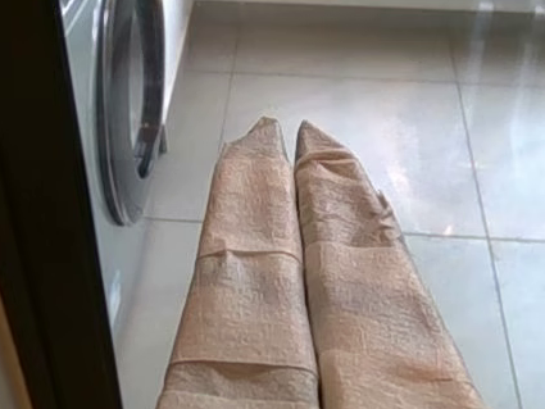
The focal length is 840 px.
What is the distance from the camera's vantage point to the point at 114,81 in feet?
3.919

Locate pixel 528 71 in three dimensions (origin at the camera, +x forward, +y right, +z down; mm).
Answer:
(2115, 631, -326)

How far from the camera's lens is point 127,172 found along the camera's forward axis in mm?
1339

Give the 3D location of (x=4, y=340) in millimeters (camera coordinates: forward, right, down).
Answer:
(922, -305, 157)

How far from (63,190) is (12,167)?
0.177 feet

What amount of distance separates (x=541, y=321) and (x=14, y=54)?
3.961 feet

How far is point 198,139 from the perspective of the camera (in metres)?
1.924

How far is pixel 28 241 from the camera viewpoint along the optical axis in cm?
85.2

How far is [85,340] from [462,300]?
2.919ft

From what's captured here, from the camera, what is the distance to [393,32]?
87.19 inches

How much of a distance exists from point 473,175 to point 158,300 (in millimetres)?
761

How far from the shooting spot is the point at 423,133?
196.1 centimetres

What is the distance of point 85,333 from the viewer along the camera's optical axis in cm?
94.6

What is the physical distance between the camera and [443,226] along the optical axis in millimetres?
1762

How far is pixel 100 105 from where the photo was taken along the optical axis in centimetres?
115.1

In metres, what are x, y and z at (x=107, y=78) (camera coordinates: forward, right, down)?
(1.166, -0.236, -0.174)
